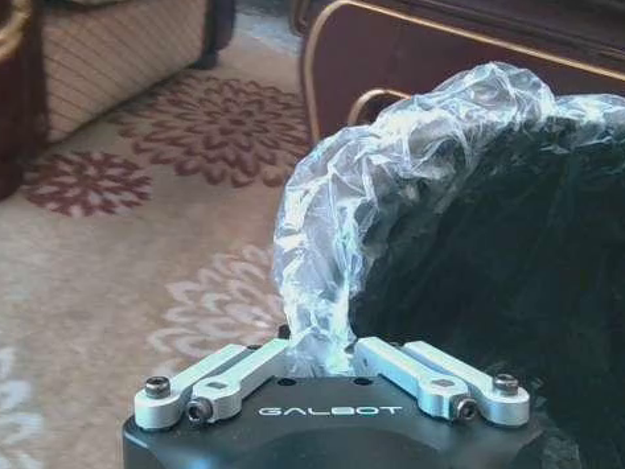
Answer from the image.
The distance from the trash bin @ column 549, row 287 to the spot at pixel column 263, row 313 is 534mm.
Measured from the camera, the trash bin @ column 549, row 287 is 254mm away.
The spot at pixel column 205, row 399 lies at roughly 130mm from the camera.
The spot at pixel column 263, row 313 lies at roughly 747mm from the camera.
